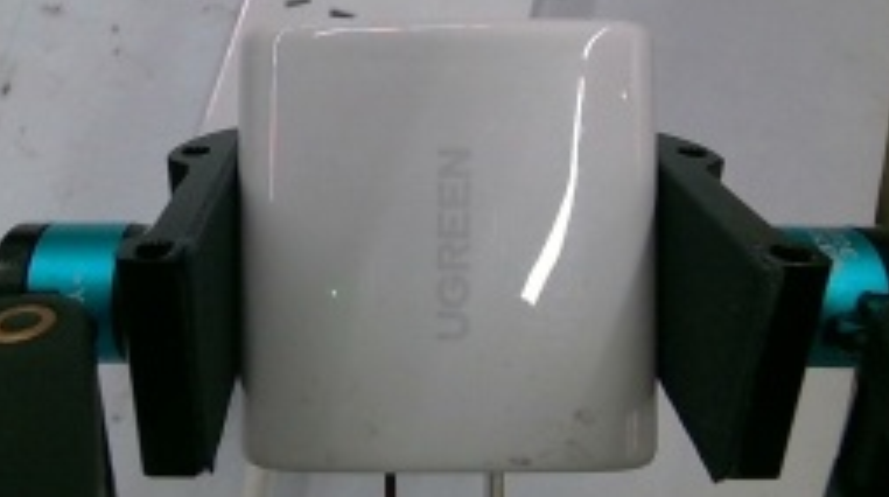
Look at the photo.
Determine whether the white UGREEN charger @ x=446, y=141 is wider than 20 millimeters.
yep
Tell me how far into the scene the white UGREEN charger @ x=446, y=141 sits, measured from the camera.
about 7.6 centimeters
